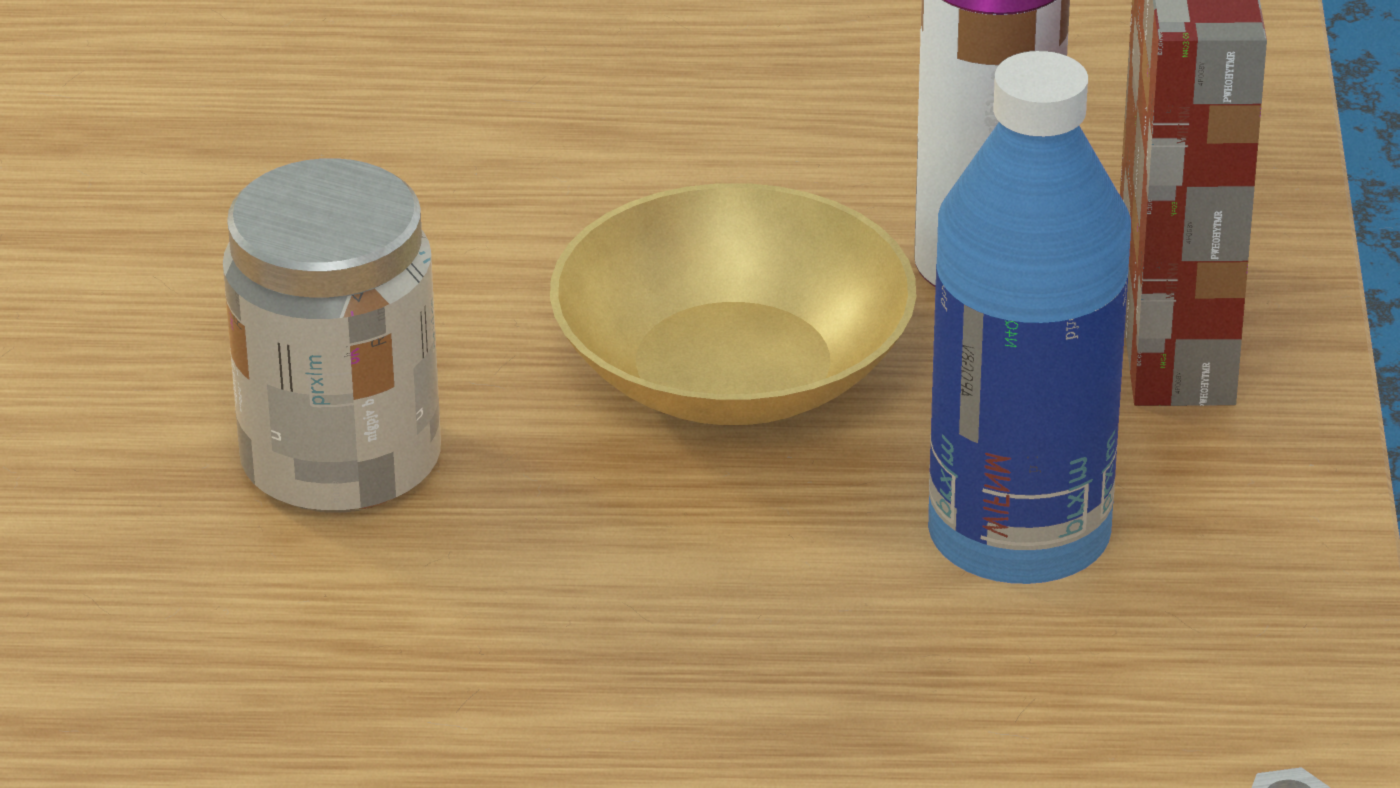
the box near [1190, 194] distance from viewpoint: 1.6 m
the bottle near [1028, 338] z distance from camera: 1.5 m
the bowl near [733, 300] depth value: 1.7 m
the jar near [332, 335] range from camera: 1.5 m
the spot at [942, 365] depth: 1.5 m
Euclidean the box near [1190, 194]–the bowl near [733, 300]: 0.2 m
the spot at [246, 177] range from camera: 1.7 m
